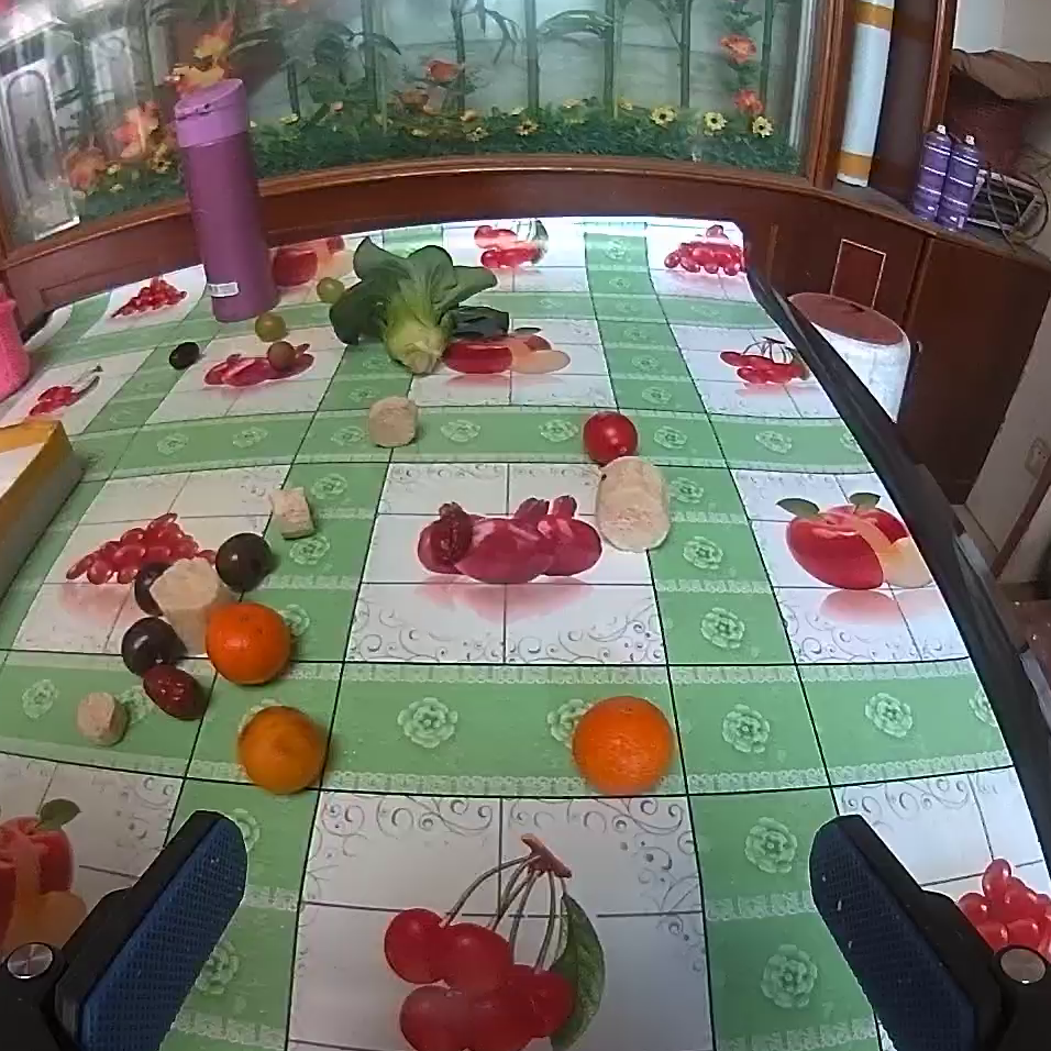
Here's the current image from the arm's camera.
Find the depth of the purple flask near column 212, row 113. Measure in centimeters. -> ~38.0 centimeters.
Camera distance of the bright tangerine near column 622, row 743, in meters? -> ~0.226 meters.
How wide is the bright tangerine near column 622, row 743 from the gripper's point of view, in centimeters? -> ~3.5 centimeters.
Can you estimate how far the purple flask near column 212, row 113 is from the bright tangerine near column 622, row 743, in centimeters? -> ~54.6 centimeters.
